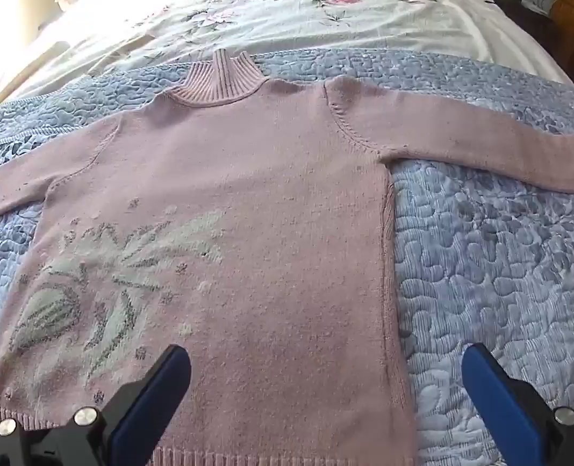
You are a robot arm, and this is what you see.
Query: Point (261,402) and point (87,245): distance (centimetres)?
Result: The distance is about 25.7 centimetres.
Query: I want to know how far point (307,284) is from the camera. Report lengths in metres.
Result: Maybe 0.280 metres.
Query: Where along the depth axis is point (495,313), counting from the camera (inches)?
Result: I'd estimate 9.9 inches.
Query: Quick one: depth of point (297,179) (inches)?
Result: Maybe 14.0 inches.
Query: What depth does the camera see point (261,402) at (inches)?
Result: The camera is 9.1 inches from point (261,402).
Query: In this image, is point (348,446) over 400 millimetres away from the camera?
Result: No.
